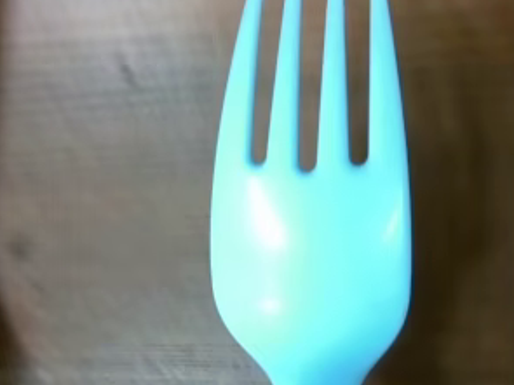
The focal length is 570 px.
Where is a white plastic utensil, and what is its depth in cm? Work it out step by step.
Position in the image: (311, 229)
Edge pixels: (213, 273), (410, 273)
Span in the image = 410 - 213 = 197 px
True span ≈ 2.8 cm
Distance from the camera = focal length · true span / span in the image = 570 · 2.8 / 197 = 8.1 cm
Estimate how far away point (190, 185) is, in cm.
10.2
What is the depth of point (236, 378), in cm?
11.4
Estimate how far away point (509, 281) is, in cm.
9.7
